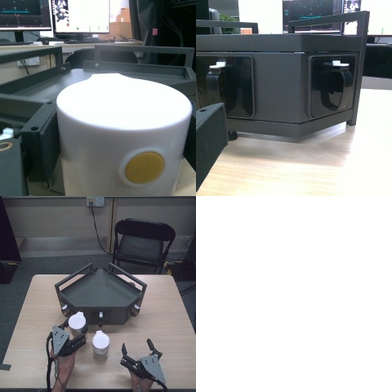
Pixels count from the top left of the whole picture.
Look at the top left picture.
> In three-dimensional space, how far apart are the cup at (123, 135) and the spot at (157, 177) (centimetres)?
2.4
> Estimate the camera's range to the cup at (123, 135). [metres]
0.059
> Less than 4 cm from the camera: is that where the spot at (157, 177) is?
No.
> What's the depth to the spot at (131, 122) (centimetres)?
6.1
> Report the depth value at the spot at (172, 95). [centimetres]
8.3
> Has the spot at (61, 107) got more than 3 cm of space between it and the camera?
Yes.
